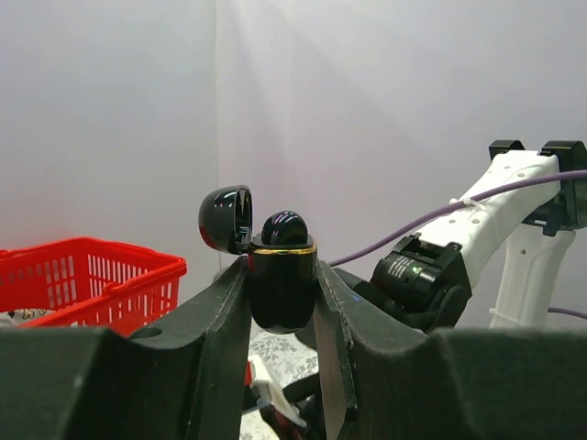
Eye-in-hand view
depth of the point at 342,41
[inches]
32.1 in
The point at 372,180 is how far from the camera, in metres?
0.844 m
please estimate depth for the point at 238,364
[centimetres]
9.7 cm
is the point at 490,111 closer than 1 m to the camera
Yes
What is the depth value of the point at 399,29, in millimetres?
748 mm
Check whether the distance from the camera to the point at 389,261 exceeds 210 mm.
Yes
